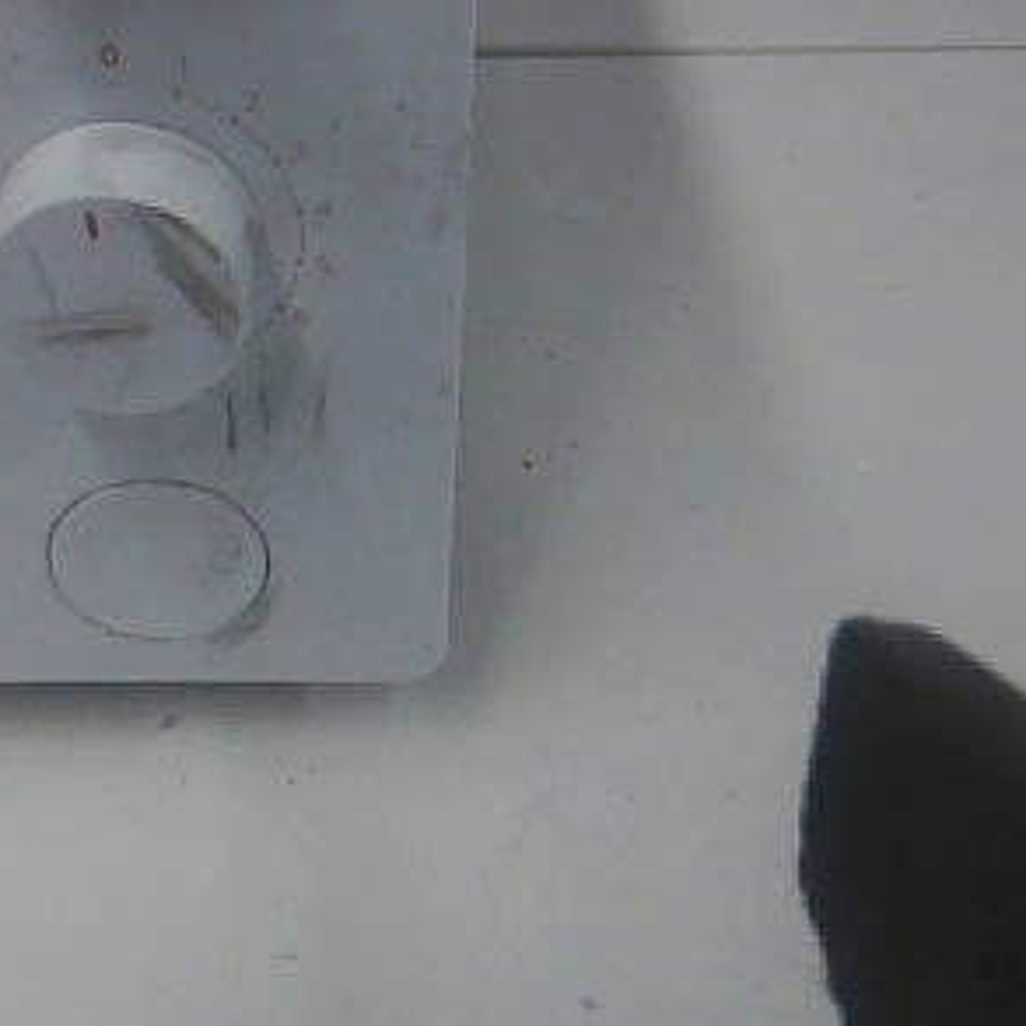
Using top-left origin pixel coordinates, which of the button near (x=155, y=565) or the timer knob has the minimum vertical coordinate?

the timer knob

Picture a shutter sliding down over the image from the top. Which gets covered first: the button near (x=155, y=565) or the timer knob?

the timer knob

